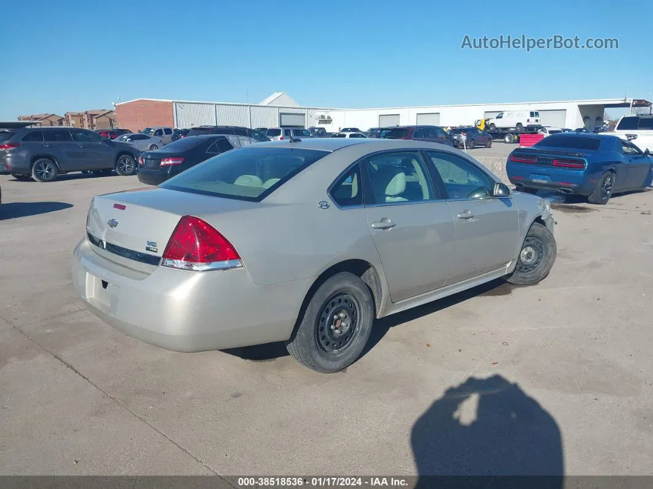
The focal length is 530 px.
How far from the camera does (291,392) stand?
357 cm

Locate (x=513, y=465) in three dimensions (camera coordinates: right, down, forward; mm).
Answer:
(1015, 1201, 2865)

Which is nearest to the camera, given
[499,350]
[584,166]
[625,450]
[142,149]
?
[625,450]

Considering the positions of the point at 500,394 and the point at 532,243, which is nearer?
the point at 500,394

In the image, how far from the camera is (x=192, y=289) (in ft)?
9.87

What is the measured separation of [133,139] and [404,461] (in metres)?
30.3

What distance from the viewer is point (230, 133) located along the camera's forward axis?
25016mm

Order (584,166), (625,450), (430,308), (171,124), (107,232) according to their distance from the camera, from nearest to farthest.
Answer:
(625,450)
(107,232)
(430,308)
(584,166)
(171,124)

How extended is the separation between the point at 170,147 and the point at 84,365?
10.0m

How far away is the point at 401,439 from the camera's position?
308cm

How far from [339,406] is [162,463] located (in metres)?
1.13

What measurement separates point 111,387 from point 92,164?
14.8m

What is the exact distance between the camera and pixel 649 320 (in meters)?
4.97

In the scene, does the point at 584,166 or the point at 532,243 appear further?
the point at 584,166

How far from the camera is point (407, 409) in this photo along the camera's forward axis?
338cm

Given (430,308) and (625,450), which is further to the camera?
(430,308)

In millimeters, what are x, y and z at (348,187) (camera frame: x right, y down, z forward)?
(165, -415, 3865)

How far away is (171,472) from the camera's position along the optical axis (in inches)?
109

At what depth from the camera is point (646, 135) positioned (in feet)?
58.5

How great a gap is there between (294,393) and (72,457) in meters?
1.37

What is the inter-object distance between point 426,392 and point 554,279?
11.2ft

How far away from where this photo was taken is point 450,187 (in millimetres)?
4805

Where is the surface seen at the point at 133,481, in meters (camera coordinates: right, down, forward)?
(-0.98, 1.21, 2.69)
